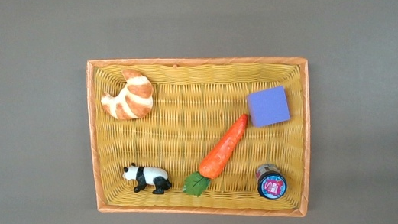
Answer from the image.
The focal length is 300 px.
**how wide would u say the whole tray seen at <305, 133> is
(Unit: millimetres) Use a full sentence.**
For the whole tray seen at <305, 133>, the width is 279 mm.

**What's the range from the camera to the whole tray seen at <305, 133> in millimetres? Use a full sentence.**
The whole tray seen at <305, 133> lies at roughly 515 mm from the camera.

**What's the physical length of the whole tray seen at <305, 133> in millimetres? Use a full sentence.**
The longest side of the whole tray seen at <305, 133> is approximately 400 mm.

